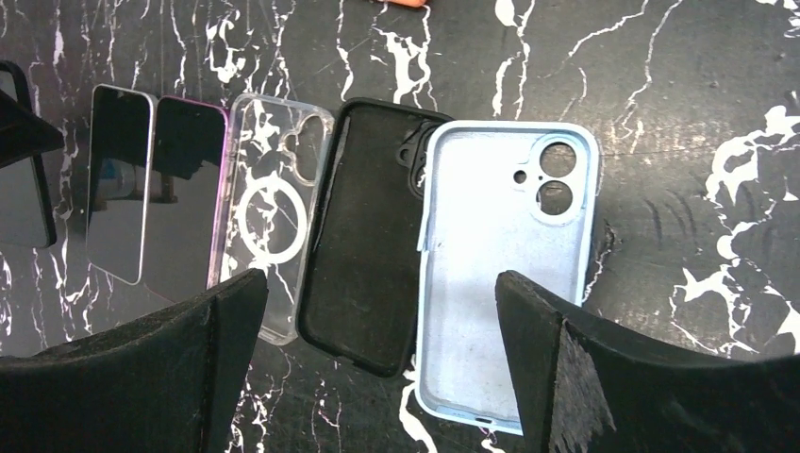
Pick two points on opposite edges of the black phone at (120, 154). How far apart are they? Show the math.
Actual size ≈ 15.0 cm
Endpoints: (113, 276), (124, 89)
Size in the image = √((124 − 113)² + (276 − 89)²) = 187 px
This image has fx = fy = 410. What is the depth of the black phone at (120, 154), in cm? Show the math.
Distance from the camera = focal length × actual size ÷ size in the image = 410 × 15.0 ÷ 187 = 32.9 cm
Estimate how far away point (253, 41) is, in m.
0.258
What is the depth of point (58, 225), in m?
0.362
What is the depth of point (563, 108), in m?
0.191
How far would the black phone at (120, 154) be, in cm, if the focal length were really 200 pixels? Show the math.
Distance from the camera = focal length × actual size ÷ size in the image = 200 × 15.0 ÷ 187 = 16.0 cm
